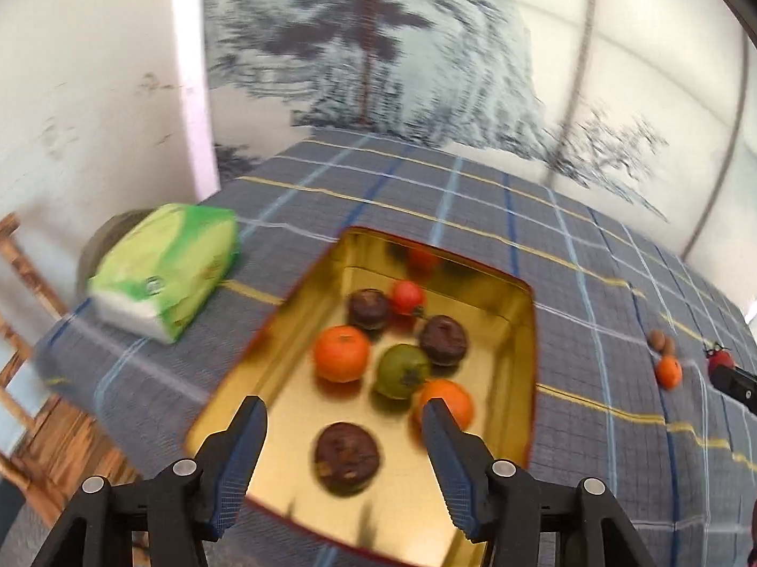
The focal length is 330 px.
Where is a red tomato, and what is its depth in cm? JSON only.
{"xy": [406, 297], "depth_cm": 26.4}
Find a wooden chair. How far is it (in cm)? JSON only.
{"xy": [72, 444], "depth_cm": 44.5}
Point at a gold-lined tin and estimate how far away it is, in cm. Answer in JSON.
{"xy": [287, 324], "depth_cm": 23.6}
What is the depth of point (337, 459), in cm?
17.3
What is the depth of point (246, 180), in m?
0.464
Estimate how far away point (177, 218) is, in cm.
26.4
